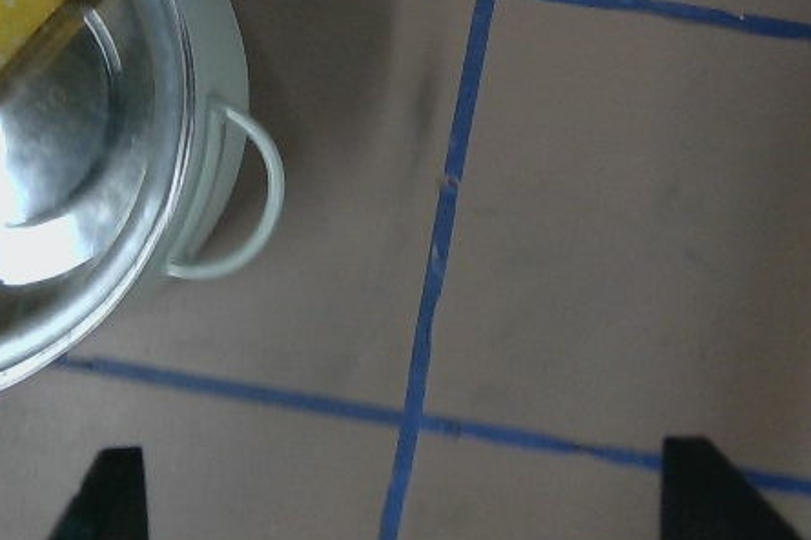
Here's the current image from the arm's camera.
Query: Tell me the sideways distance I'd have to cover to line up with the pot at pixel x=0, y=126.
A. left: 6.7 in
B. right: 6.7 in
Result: A
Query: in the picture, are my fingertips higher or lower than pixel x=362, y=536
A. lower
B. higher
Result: B
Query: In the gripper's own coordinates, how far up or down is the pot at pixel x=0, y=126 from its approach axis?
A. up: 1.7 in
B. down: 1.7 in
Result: A
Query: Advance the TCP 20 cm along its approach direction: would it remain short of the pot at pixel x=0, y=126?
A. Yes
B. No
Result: A
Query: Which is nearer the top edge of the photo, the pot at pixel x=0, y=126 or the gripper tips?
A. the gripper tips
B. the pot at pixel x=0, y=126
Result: B
